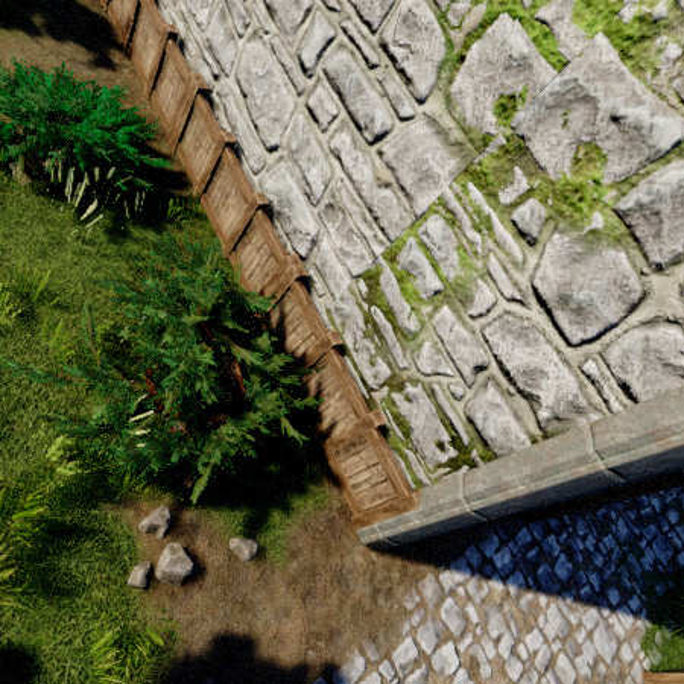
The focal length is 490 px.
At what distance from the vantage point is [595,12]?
10.8ft

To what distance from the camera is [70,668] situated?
12.5 feet

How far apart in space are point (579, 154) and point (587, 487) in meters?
2.47

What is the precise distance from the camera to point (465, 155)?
413cm

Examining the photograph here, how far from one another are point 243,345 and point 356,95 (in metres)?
2.85

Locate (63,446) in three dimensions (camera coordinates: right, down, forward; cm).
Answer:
(-256, 95, 438)

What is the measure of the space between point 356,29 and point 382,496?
4.80m

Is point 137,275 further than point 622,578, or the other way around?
point 622,578

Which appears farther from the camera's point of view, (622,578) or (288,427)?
(622,578)

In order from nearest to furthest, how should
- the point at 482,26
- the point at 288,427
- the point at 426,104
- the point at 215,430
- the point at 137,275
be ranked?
1. the point at 482,26
2. the point at 426,104
3. the point at 215,430
4. the point at 288,427
5. the point at 137,275

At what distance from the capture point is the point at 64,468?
444 cm

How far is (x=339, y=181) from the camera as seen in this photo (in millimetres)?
5214

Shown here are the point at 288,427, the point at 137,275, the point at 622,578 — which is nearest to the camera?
the point at 288,427

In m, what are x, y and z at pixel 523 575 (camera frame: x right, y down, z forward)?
(2.54, 3.27, 6.91)

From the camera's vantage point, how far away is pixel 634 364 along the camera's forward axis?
351 cm

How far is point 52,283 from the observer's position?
521 cm

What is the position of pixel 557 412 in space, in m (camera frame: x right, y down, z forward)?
(1.73, 0.57, 3.98)

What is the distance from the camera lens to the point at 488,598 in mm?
6385

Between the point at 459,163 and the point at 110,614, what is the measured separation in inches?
192

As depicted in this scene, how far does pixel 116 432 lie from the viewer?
4286 mm

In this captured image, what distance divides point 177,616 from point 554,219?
4.64 m

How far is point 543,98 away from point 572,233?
1004 millimetres
